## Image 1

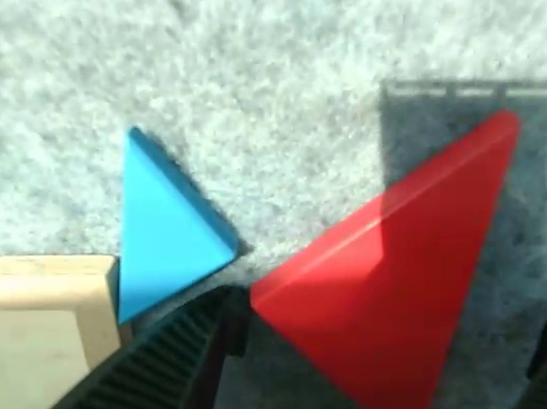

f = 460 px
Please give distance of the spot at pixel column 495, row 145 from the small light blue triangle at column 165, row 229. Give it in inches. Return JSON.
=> {"estimate_in": 2.7}
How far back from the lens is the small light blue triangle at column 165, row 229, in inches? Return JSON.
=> {"estimate_in": 3.9}
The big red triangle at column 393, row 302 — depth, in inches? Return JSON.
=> {"estimate_in": 4.2}
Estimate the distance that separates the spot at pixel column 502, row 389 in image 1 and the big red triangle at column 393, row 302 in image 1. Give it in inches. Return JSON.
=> {"estimate_in": 2.0}
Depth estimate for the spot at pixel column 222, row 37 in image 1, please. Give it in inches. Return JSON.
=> {"estimate_in": 3.5}
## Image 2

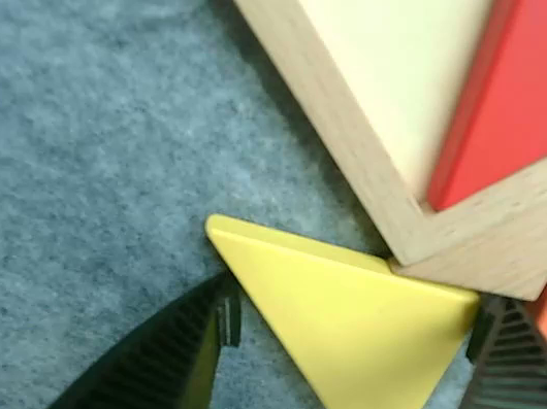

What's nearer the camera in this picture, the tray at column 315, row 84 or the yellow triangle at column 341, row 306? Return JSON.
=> {"estimate": "tray"}
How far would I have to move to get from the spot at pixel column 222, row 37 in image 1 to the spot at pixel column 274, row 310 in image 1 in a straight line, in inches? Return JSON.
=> {"estimate_in": 2.4}
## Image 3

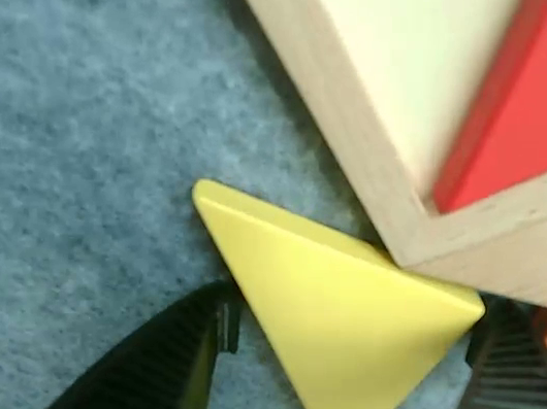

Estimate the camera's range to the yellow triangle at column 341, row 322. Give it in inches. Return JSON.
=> {"estimate_in": 4.1}
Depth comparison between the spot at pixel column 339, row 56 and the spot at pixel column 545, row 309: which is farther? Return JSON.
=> {"estimate": "spot at pixel column 545, row 309"}
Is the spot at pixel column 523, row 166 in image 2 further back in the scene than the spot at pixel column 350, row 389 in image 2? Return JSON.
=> {"estimate": false}
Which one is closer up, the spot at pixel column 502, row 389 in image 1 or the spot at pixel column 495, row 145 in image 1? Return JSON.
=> {"estimate": "spot at pixel column 495, row 145 in image 1"}
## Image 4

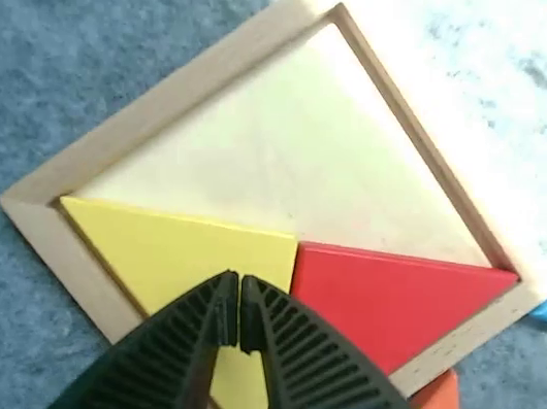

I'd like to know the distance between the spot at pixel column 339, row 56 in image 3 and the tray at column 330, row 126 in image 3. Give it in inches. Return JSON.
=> {"estimate_in": 0.5}
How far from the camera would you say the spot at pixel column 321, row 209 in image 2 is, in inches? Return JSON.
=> {"estimate_in": 4.3}
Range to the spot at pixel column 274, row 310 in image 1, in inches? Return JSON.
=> {"estimate_in": 4.3}
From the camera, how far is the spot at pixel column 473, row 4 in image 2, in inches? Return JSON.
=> {"estimate_in": 3.4}
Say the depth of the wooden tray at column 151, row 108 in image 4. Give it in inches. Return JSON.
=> {"estimate_in": 5.2}
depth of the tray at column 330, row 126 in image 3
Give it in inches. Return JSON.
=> {"estimate_in": 3.2}
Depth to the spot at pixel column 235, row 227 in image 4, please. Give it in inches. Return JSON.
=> {"estimate_in": 5.4}
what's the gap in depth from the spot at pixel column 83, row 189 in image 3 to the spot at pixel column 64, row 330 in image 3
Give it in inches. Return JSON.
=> {"estimate_in": 1.0}
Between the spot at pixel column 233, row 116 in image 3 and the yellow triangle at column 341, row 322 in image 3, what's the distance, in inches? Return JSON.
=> {"estimate_in": 2.0}
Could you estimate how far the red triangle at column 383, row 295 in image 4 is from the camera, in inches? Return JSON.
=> {"estimate_in": 5.5}
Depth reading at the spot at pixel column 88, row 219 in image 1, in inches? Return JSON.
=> {"estimate_in": 4.2}
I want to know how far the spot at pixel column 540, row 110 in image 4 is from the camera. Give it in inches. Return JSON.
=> {"estimate_in": 5.9}
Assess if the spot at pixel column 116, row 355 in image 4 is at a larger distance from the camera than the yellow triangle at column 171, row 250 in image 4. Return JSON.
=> {"estimate": false}
